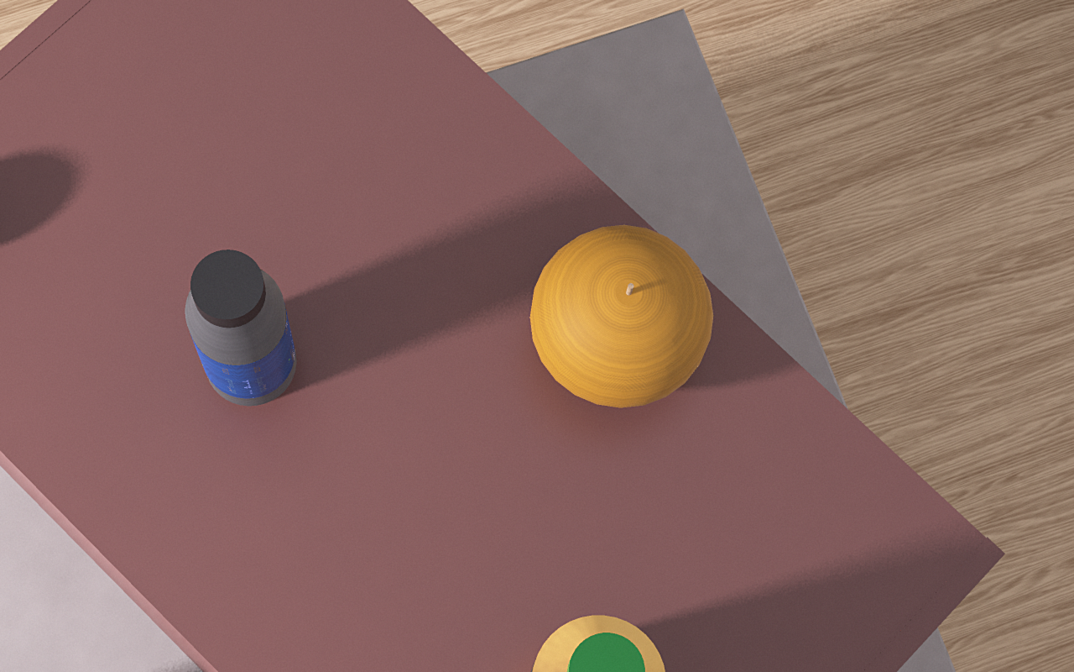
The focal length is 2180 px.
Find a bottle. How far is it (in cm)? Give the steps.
Position in the image: (240, 328)
Opposite edges: (193, 340), (286, 315)
Apparent size = √((286 − 193)² + (340 − 315)²) = 96 px
Actual size ≈ 4.1 cm
Distance = focal length × actual size / apparent size = 2180 × 4.1 / 96 = 93.1 cm
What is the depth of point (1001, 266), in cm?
217.5
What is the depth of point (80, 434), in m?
1.006
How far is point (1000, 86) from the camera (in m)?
2.226
